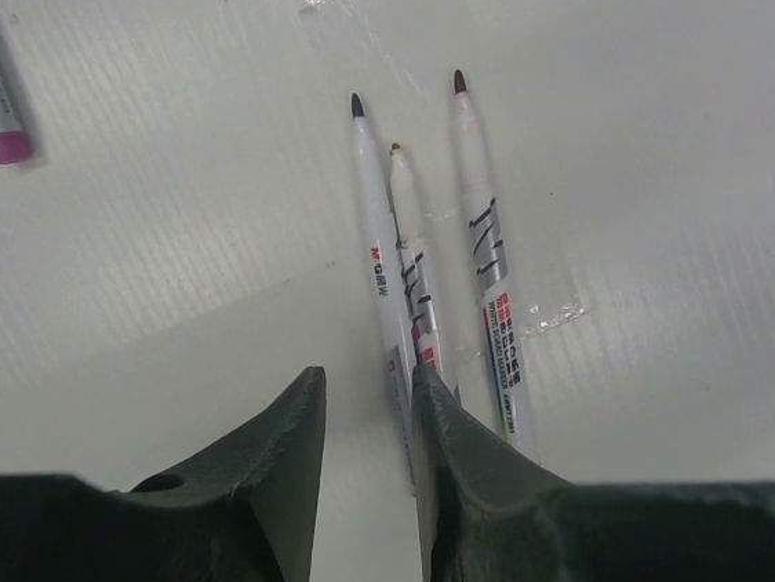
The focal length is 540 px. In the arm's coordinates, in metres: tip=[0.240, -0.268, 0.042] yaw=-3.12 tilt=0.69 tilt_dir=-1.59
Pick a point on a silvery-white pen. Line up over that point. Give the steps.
Silvery-white pen: at (378, 219)
Going straight down, the gripper lands at: (369, 351)
Gap right in the image ~ 0.003 m
Gap up in the image ~ 0.042 m
Image right, in the arm's axes = (cos(yaw), sin(yaw)) = (cos(-3.12), sin(-3.12)) = (-1.000, -0.022)
Image up, in the arm's axes = (-sin(yaw), cos(yaw)) = (0.022, -1.000)
Move = gap right * image right + gap up * image up = 0.003 * (-1.000, -0.022) + 0.042 * (0.022, -1.000) = (-0.002, -0.042) m
Goal = tip + move = (0.240, -0.268) + (-0.002, -0.042) = (0.238, -0.310) m
Distance to move = sqrt((-0.002)**2 + (-0.042)**2) = 0.042 m
Already lined up (within 0.02 m)? 0.042 >= 0.02, so no
